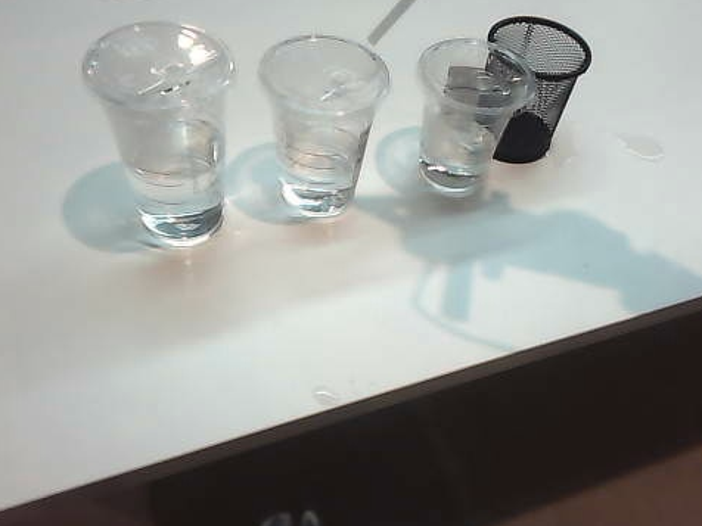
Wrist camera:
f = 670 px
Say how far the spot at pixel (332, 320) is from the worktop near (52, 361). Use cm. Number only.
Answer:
19.7
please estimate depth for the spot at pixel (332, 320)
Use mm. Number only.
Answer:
504
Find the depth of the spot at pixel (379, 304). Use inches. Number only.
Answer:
20.4
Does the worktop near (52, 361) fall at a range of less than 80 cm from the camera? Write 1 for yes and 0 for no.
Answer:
1
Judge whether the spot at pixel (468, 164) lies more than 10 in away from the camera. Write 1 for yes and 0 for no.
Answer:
1
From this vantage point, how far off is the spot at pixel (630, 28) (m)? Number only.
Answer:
0.811
